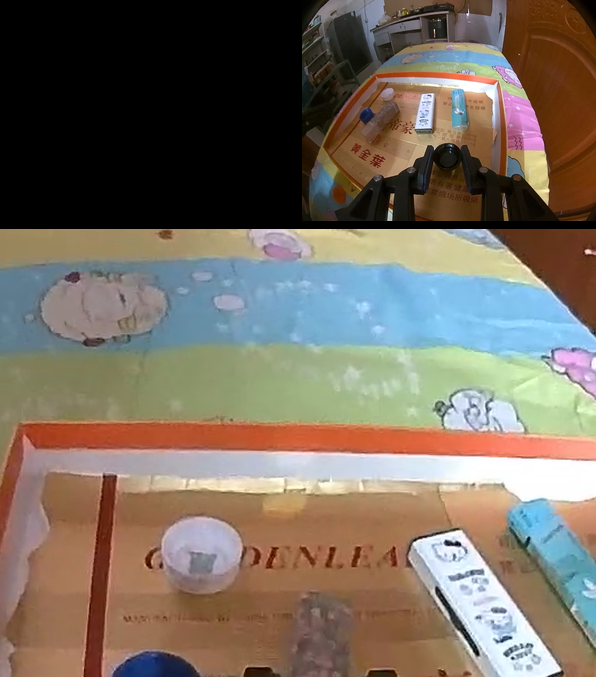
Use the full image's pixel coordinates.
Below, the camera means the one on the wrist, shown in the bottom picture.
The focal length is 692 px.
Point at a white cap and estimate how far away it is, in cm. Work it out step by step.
Position in the image: (201, 554)
Opposite edges: (160, 542), (239, 569)
Apparent span = sqrt((239 - 160)^2 + (569 - 542)^2) = 83 px
Actual span ≈ 3.2 cm
Distance = focal length * actual span / apparent span = 692 * 3.2 / 83 = 26.7 cm
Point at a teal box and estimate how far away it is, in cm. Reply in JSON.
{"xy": [576, 575], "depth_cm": 27.7}
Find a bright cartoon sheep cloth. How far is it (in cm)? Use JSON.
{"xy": [227, 316], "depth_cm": 41.9}
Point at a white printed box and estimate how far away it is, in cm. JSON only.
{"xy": [484, 601], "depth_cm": 25.8}
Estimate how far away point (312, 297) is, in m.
0.455
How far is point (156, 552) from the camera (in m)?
0.268
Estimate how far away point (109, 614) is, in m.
0.243
